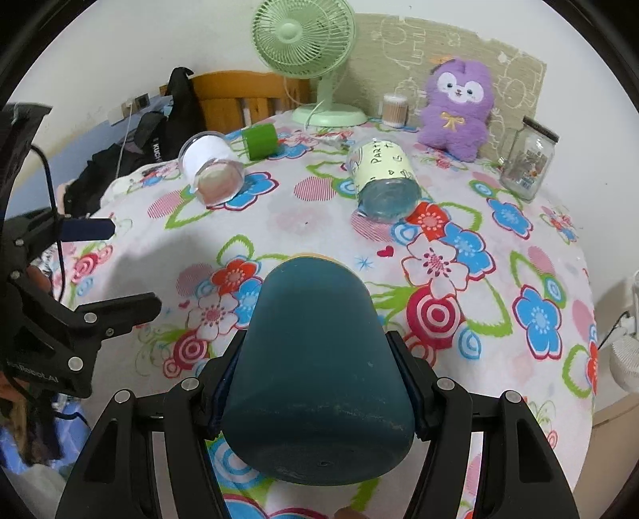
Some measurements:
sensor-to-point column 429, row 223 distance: 24 cm
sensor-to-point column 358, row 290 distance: 11 cm
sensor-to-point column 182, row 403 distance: 6 cm
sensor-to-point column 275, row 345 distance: 8 cm
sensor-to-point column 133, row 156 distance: 74 cm
